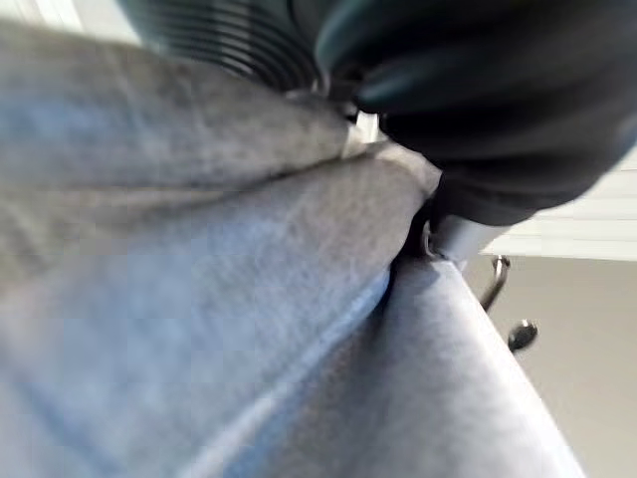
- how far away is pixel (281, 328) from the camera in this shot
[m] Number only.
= 0.065
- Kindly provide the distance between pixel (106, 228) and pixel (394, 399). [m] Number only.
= 0.060
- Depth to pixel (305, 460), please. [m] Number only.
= 0.062
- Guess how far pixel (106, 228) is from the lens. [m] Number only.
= 0.051
